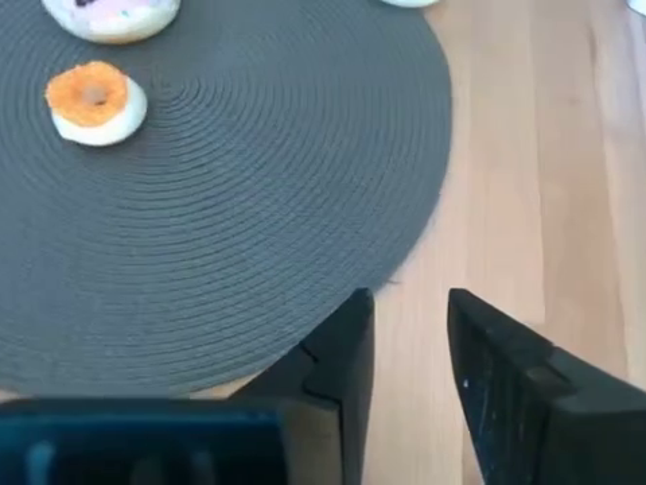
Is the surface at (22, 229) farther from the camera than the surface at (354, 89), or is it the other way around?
I think the surface at (354, 89).
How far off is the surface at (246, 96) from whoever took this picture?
I'd say 29.0 cm.
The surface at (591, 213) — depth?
26.7 cm from the camera.
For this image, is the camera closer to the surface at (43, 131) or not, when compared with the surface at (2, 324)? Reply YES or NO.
NO
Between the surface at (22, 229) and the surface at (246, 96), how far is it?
I'd say 14.9 cm.
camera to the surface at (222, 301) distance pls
23.9 cm from the camera.
